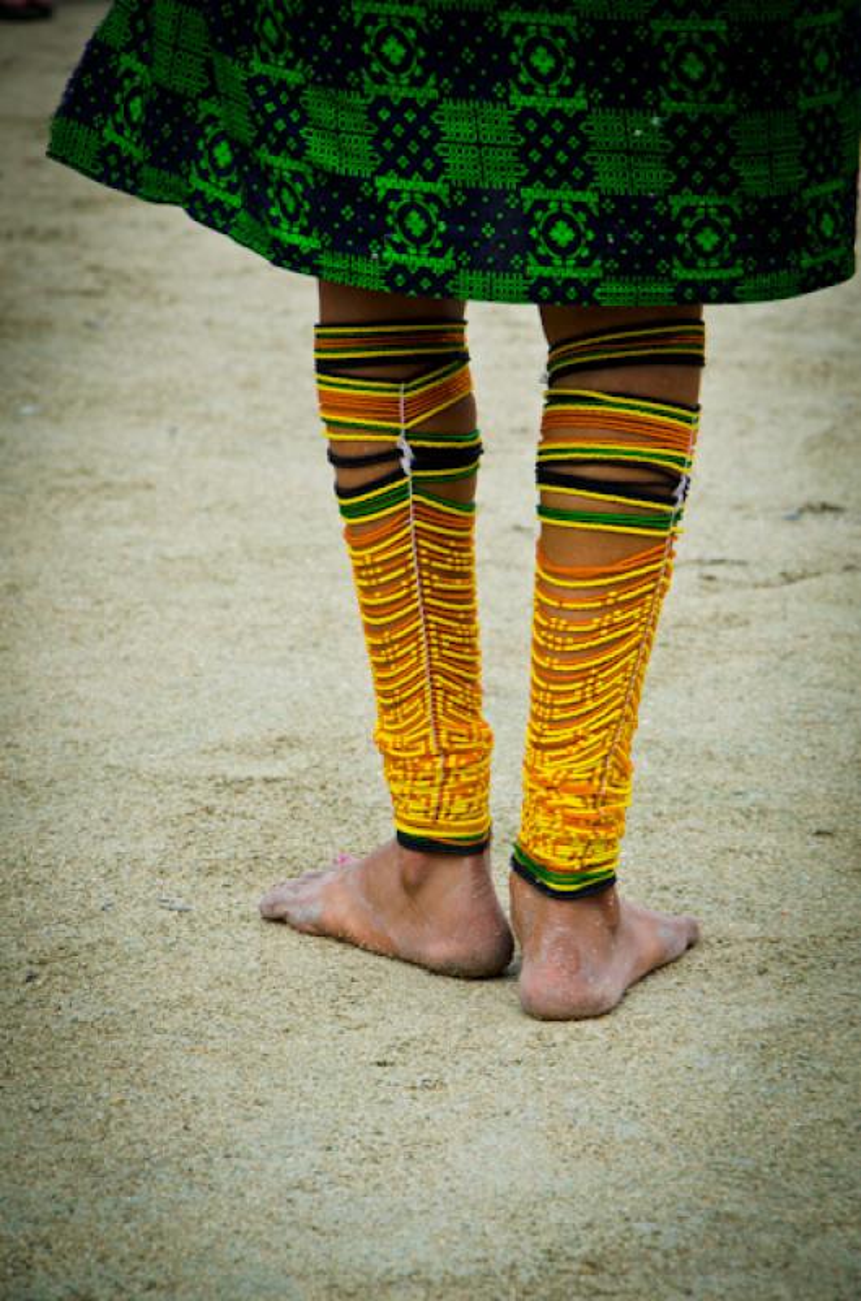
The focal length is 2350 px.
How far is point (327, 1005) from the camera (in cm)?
125.4
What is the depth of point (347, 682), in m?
1.661
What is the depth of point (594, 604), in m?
1.177
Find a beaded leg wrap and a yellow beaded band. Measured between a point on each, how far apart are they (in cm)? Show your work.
Beaded leg wrap: pixel (599, 599), depth ≈ 117.6 cm
Yellow beaded band: pixel (414, 581), depth ≈ 123.5 cm
Gap across the image ≈ 9.4 cm
Depth gap = 123.5 - 117.6 = 5.9 cm
Distance = sqrt(gap across the image^2 + depth gap^2) = sqrt(9.4^2 + 5.9^2) = 11.1 cm
